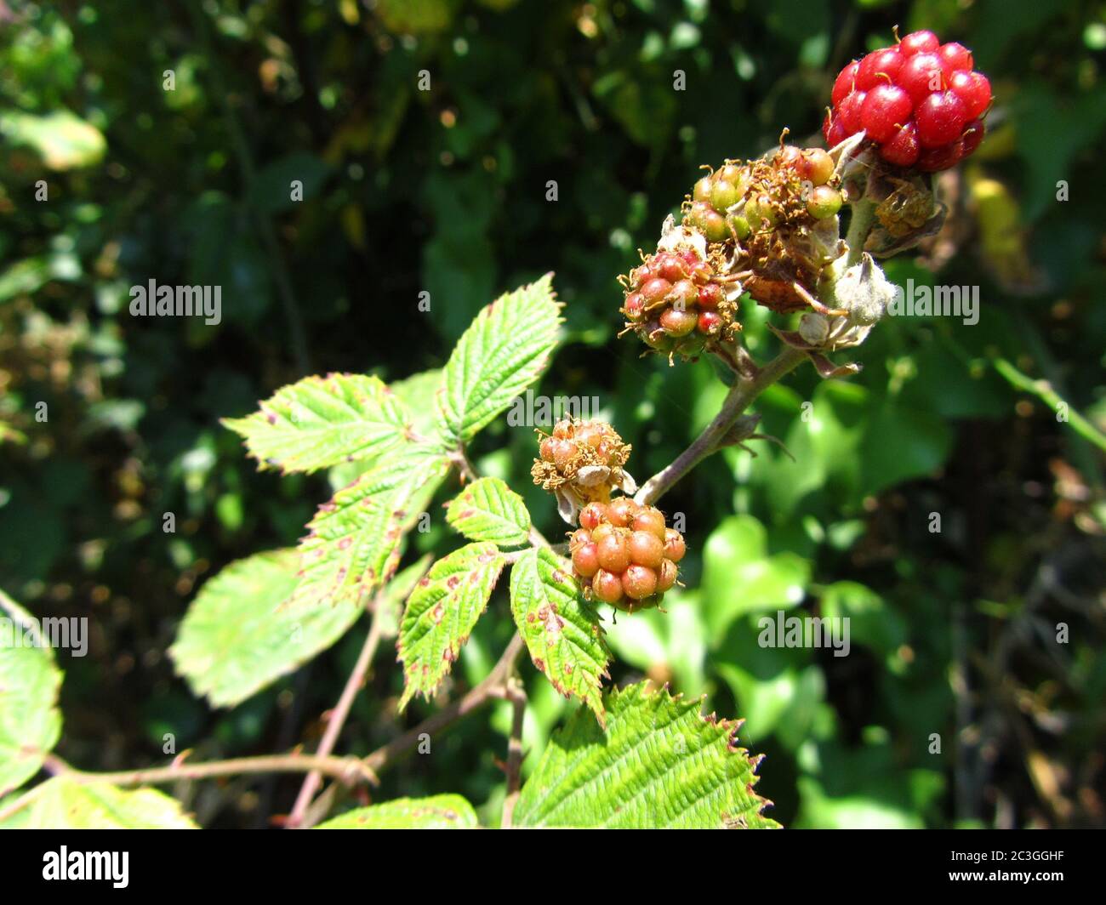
- the red ripe blackberry @ (x=913, y=102) est. width (cm): 1.4
- true distance the green leaf @ (x=645, y=770) to the red ripe blackberry @ (x=913, y=102) (cm): 6.8
- the red ripe blackberry @ (x=913, y=102) depth value (cm): 10.0
